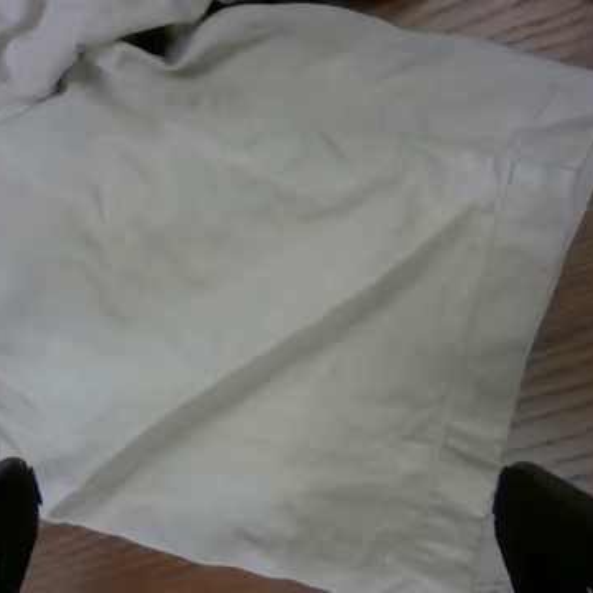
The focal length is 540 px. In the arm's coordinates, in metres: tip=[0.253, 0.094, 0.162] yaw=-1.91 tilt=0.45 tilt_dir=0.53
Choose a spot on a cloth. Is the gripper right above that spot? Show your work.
Cloth: pixel (177, 282)
Where the gripper would land: (392, 318)
Offset right in the picture ≈ -0.118 m
Offset up in the picture ≈ 0.011 m
Picture right, in the arm's axes = (cos(yaw), sin(yaw)) = (cos(-1.91), sin(-1.91)) = (-0.333, -0.943)
Picture up, in the arm's axes = (-sin(yaw), cos(yaw)) = (0.943, -0.333)
Move = offset right * picture right + offset up * picture up = -0.118 * (-0.333, -0.943) + 0.011 * (0.943, -0.333) = (0.050, 0.108) m
Target = tip + move = (0.253, 0.094) + (0.050, 0.108) = (0.303, 0.202) m
Length of the move = sqrt(0.050^2 + 0.108^2) = 0.119 m
Lined up (within 0.02 m)? 0.119 >= 0.02, so no
